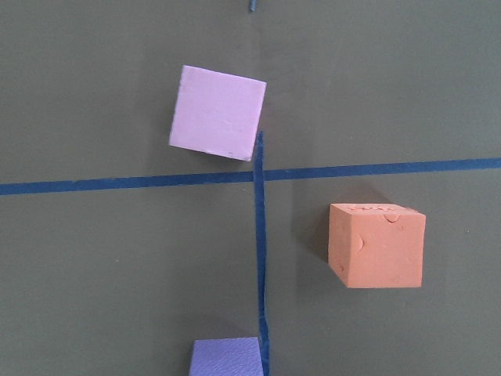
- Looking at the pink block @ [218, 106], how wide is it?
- Just about 60 millimeters.
